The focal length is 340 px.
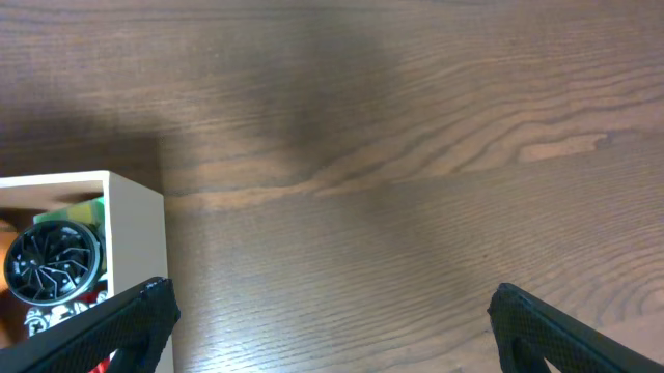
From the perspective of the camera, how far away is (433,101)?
1.170 ft

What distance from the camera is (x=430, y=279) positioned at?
1.054ft

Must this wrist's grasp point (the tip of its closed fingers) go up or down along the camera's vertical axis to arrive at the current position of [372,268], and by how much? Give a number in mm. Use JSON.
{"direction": "down", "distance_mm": 44}

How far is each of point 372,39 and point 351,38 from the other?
0.02 meters

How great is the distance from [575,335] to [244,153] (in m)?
0.29

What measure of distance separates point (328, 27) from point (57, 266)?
0.31 meters

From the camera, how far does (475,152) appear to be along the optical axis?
1.160 feet

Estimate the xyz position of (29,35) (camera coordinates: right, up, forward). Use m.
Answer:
(-0.272, 0.136, 0.304)

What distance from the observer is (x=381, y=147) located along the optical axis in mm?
338

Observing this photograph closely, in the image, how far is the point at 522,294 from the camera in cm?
8.1

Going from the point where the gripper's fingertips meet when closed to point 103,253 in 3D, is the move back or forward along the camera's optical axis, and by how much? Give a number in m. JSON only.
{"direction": "forward", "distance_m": 0.120}

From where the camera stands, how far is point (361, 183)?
1.075 ft

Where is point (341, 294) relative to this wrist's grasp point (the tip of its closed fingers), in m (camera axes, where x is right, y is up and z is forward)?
(0.012, -0.065, 0.211)

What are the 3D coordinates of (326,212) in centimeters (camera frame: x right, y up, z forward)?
(-0.2, -2.6, 31.7)

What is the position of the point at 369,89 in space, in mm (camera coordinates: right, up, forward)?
(42, 99, 348)

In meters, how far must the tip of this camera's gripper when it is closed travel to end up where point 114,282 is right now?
0.16

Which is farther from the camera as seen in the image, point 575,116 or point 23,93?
point 575,116

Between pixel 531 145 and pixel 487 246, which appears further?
pixel 531 145

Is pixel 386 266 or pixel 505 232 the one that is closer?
pixel 386 266

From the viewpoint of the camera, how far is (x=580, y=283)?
345mm

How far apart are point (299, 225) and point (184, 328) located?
0.426 ft

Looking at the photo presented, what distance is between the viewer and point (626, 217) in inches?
14.50

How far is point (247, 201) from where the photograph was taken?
308mm

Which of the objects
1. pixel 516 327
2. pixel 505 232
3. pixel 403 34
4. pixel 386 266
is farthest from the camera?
pixel 403 34

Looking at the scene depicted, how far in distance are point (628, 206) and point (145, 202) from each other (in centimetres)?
48.7

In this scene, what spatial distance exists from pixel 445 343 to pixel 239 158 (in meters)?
0.26

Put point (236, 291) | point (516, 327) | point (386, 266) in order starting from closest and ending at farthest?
point (516, 327), point (236, 291), point (386, 266)
